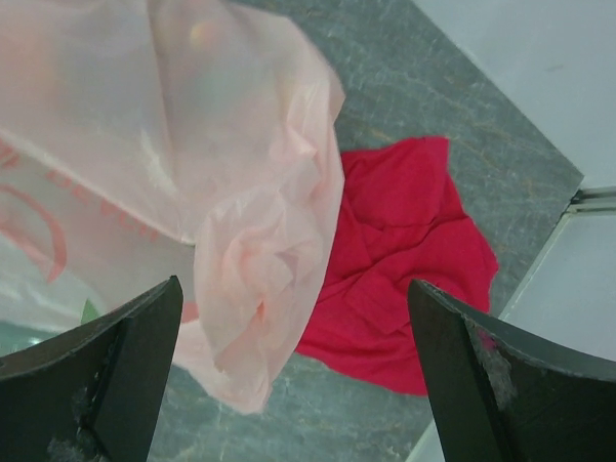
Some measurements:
viewer distance to the bag at column 159, row 141 ... 29.5 cm
the surface at column 45, row 61 depth (from camera) ... 26.7 cm
3D distance between the bag at column 159, row 141 and the surface at column 503, row 22 ... 40.6 cm
measured distance the surface at column 136, row 310 to the surface at column 511, row 381 ... 9.3 cm
